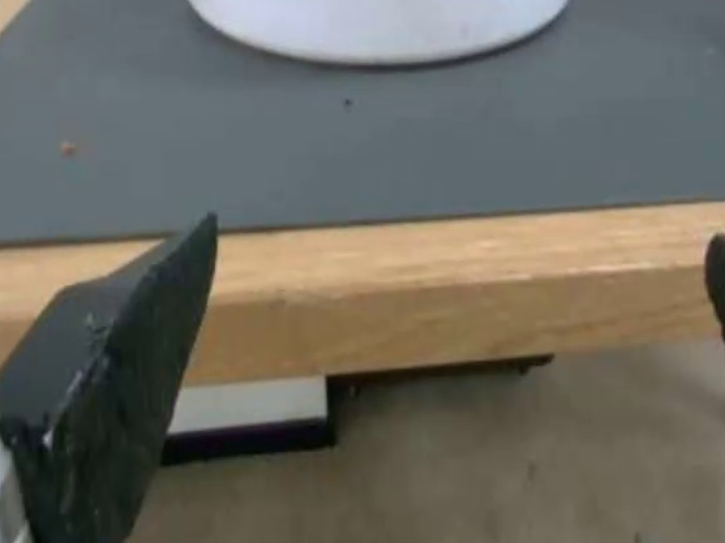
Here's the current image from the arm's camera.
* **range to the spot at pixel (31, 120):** 22.8 cm
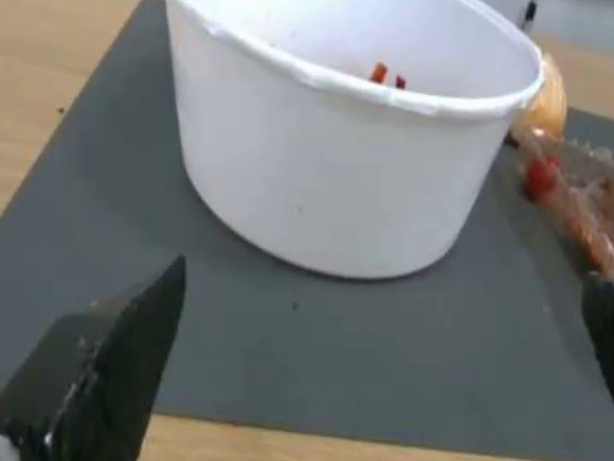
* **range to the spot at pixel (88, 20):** 46.1 cm
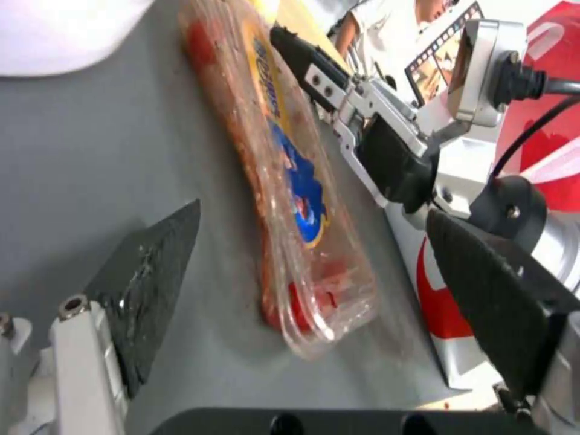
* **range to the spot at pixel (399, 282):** 34.2 cm
